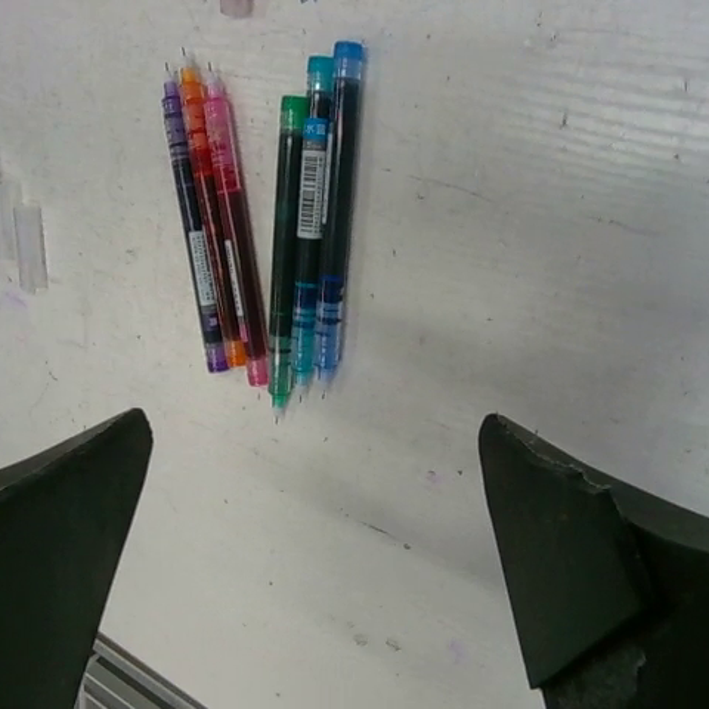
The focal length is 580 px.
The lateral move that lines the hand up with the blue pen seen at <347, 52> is 0.009 m right.
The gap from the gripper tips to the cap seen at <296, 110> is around 0.114 m.
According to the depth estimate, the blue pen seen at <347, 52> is 0.185 m from the camera.
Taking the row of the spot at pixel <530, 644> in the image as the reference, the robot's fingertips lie above it.
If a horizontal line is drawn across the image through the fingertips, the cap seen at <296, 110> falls above it.
